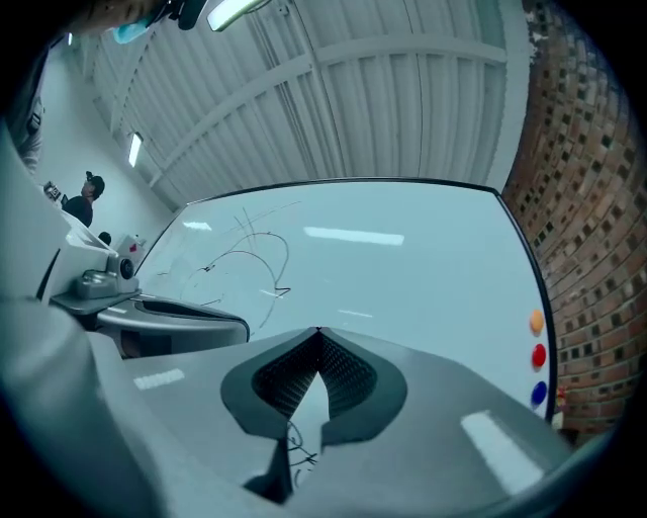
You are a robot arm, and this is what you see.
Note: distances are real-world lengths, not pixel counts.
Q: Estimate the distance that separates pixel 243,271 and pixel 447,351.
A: 31.7 centimeters
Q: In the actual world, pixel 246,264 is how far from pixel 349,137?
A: 144.2 centimeters
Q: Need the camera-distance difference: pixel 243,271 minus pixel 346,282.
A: 5.6 centimeters
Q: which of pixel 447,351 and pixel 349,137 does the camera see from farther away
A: pixel 349,137
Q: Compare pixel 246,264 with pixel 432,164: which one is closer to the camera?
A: pixel 246,264
